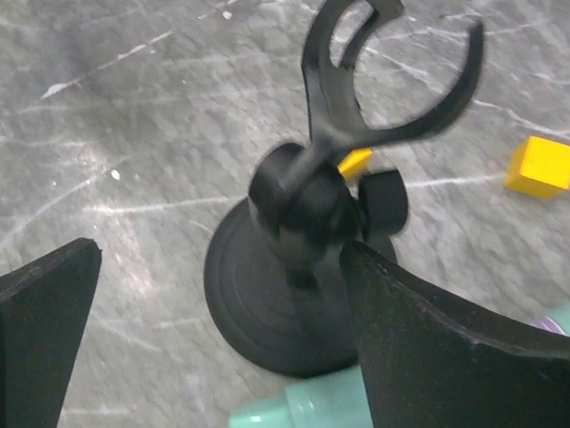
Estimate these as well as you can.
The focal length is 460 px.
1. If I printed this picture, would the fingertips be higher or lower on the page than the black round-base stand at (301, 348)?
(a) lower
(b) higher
b
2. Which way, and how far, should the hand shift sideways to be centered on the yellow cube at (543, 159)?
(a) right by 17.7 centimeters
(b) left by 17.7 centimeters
a
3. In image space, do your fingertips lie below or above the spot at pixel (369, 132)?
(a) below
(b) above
a
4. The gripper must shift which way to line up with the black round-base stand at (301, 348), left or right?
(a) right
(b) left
a
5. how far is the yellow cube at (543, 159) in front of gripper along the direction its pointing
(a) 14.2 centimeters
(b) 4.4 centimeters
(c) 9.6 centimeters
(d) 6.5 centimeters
c
